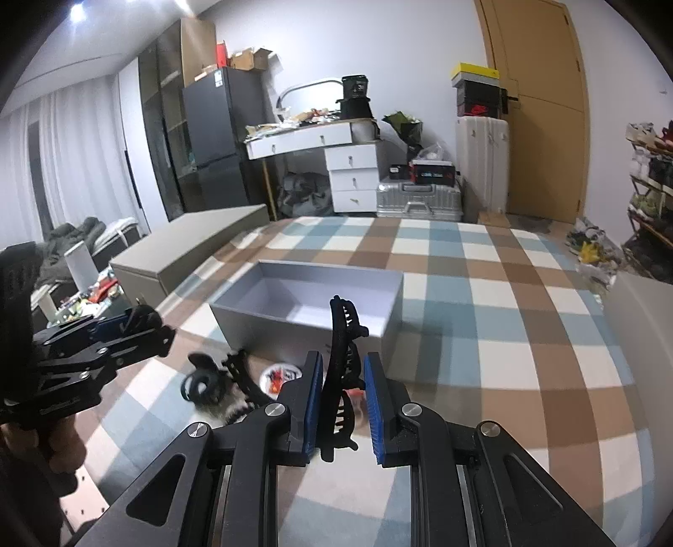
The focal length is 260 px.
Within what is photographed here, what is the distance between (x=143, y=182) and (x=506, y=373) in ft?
11.054

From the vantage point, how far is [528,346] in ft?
0.745

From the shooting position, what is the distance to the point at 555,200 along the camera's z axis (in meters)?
1.493

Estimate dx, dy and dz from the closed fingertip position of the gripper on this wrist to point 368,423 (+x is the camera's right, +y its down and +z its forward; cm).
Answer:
(1.8, 7.0, 6.3)

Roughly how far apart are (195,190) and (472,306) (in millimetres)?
2549

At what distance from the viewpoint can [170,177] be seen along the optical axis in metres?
2.014

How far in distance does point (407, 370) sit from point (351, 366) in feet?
0.434

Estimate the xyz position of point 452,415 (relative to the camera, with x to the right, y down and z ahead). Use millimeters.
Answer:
(90, 103, 185)

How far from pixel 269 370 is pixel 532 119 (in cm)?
225.0

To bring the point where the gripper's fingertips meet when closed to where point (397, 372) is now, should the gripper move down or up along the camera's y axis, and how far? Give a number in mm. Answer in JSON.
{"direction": "down", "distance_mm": 39}

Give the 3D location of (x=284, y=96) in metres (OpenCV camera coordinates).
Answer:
(-0.494, -1.610, 1.652)

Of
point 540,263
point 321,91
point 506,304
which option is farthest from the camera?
point 321,91

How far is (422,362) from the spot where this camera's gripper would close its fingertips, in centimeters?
13.6

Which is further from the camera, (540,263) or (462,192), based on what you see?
(462,192)

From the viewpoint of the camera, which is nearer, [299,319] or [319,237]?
[299,319]

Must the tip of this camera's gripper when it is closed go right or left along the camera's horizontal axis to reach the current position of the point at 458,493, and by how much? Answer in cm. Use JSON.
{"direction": "right", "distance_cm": 2.4}

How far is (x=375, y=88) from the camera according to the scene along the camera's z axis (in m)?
1.485

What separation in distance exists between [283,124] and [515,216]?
6.158ft

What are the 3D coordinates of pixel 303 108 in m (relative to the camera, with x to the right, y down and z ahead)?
(-0.324, -1.468, 1.680)

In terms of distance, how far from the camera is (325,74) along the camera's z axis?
59.68 inches

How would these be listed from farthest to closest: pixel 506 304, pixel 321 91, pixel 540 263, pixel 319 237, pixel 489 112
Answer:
pixel 321 91 > pixel 489 112 > pixel 319 237 > pixel 540 263 > pixel 506 304

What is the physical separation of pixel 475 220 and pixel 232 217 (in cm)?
139.0

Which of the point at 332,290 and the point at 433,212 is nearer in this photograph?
the point at 332,290

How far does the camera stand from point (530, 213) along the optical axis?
1.652m

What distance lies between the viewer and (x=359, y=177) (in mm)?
1570

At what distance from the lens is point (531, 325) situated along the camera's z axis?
0.252 m

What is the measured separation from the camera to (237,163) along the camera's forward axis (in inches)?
66.43
